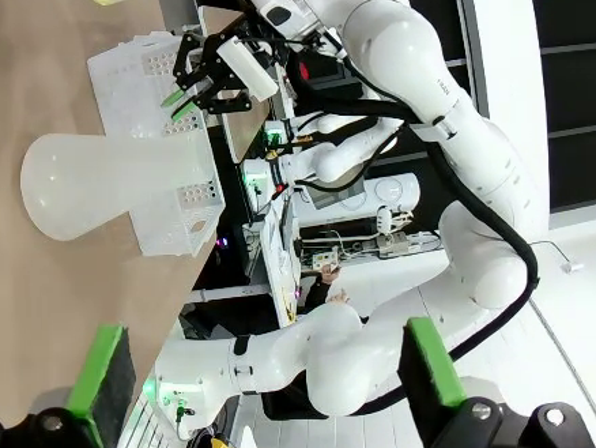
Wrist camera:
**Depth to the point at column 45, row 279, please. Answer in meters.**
0.413 meters

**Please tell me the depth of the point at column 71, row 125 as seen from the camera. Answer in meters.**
0.494 meters

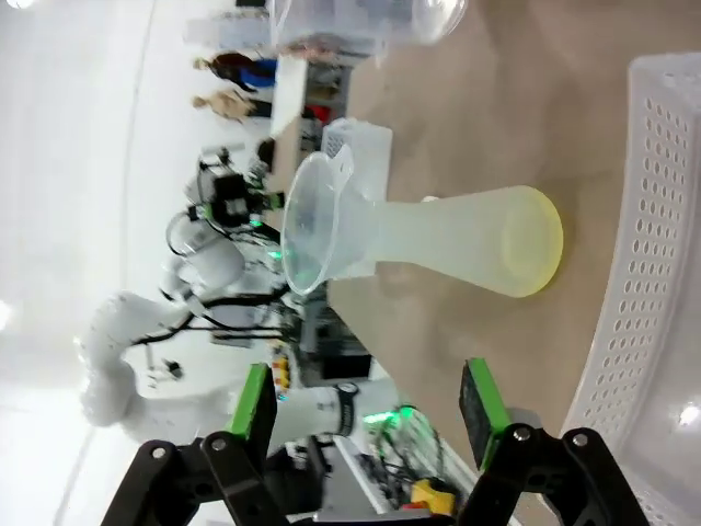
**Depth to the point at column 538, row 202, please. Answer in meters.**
0.320 meters

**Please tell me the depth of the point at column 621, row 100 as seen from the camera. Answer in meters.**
0.244 meters

